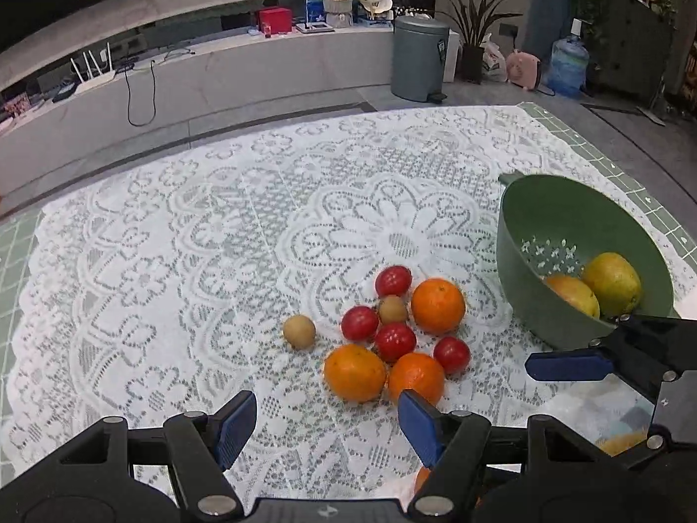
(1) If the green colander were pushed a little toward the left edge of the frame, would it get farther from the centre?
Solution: no
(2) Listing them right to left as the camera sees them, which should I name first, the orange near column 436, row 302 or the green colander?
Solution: the green colander
